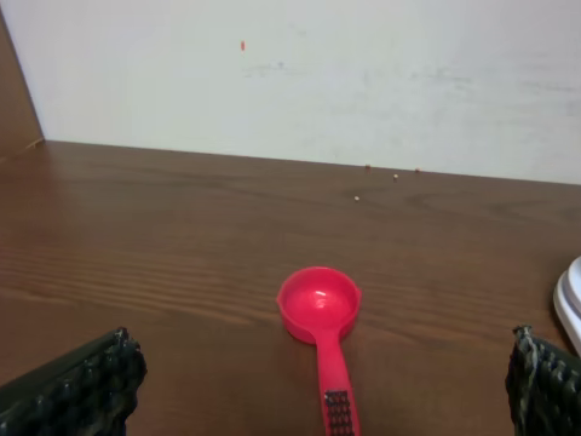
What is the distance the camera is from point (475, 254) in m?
0.407

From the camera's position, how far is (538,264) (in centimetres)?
39.1

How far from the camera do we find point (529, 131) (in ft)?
1.770

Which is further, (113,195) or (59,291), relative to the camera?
(113,195)

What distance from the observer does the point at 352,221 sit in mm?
468

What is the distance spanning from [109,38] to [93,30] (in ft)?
0.076

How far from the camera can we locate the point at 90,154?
0.641 m

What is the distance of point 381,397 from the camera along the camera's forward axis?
264mm

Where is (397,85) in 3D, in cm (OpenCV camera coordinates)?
(15.2, -18.8, 54.4)

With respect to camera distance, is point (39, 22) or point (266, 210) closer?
point (266, 210)

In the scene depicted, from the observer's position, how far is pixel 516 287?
359 mm

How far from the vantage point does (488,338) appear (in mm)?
307

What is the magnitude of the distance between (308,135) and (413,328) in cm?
36.9

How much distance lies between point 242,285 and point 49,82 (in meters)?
0.508

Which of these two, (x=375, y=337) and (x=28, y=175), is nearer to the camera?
(x=375, y=337)

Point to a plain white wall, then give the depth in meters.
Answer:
(423,73), 0.530 meters

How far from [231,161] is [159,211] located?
0.167 metres

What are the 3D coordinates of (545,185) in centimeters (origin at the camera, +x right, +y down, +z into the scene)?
(38.4, -4.8, 55.5)
